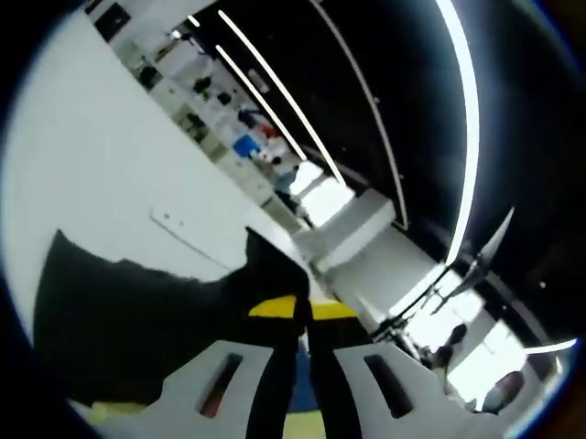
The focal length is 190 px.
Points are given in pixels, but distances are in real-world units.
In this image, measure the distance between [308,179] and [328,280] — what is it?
3332 mm

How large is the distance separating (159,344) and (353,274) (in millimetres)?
4734

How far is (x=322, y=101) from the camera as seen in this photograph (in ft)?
11.376

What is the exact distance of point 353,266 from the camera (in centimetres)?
455.2

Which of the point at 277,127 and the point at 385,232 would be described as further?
the point at 277,127

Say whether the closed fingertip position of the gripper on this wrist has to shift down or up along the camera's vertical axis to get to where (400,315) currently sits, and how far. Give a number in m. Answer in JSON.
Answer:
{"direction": "down", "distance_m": 0.426}

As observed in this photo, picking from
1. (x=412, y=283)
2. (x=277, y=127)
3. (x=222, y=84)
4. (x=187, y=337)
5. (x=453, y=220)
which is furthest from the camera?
(x=277, y=127)

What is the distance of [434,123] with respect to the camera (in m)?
1.868

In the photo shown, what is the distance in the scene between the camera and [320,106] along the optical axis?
3653 millimetres

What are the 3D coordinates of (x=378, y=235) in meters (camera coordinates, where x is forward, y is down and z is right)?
(4.802, 0.542, 2.037)

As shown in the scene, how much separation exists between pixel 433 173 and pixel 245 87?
17.757 ft

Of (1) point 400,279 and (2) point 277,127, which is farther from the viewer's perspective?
(2) point 277,127

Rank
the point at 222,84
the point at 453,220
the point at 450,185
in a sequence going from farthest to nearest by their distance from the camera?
1. the point at 222,84
2. the point at 453,220
3. the point at 450,185

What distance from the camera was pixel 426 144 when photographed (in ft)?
7.395

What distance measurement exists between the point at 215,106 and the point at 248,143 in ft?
1.949

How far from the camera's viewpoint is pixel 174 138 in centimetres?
52.3

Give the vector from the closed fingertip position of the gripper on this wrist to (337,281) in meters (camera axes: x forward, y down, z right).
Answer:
(4.288, 1.538, 0.876)

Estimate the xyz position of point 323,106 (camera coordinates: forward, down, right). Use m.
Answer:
(3.581, -2.250, 0.474)

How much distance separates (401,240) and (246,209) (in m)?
4.662

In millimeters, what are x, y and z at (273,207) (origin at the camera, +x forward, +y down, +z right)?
(2624, -105, -373)

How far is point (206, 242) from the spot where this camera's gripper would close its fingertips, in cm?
26.4

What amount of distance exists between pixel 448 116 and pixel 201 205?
101.96 inches

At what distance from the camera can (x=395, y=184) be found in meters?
3.586

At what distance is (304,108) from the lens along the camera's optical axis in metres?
4.208

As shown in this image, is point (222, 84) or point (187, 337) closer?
point (187, 337)

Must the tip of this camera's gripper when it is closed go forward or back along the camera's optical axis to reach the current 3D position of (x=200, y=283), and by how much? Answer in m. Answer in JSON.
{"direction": "forward", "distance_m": 0.110}

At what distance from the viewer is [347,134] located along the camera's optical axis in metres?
3.776
